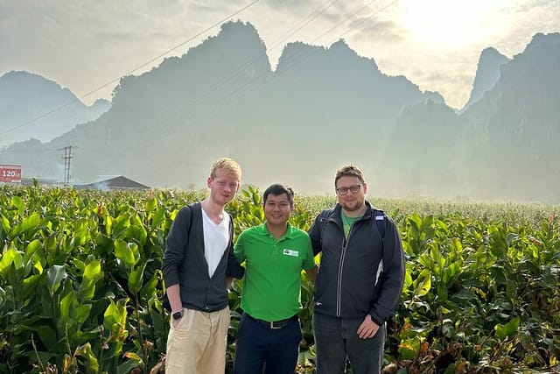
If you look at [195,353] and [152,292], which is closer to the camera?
[195,353]

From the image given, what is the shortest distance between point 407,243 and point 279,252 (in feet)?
5.42

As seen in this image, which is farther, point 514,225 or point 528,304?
point 514,225

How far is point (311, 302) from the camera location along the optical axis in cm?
313

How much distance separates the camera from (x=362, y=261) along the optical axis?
2693mm

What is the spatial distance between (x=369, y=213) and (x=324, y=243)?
32 centimetres

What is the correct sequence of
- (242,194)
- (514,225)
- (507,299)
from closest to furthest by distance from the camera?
(507,299) → (242,194) → (514,225)

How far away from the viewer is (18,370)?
8.81 ft

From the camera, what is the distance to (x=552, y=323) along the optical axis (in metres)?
3.76

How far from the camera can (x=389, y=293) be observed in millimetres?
2625

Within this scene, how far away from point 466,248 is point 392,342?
4.08ft

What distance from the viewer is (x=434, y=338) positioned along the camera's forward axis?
2.88 m

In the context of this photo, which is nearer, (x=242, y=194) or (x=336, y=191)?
(x=336, y=191)

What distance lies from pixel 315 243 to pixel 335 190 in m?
0.40

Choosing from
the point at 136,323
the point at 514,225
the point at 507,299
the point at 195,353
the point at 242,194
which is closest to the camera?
the point at 195,353

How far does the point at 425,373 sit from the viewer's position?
2.82 metres

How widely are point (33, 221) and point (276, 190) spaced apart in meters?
2.12

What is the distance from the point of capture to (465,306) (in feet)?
10.9

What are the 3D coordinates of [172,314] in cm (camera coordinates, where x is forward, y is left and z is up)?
(245, 55, -65)

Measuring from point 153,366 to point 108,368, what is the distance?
0.25 metres

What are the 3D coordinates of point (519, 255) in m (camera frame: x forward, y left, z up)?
(4.03, -2.00, -0.57)

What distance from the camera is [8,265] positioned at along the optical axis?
2.65m

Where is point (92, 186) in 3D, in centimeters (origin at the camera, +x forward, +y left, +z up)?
(6212, 2423, 11)
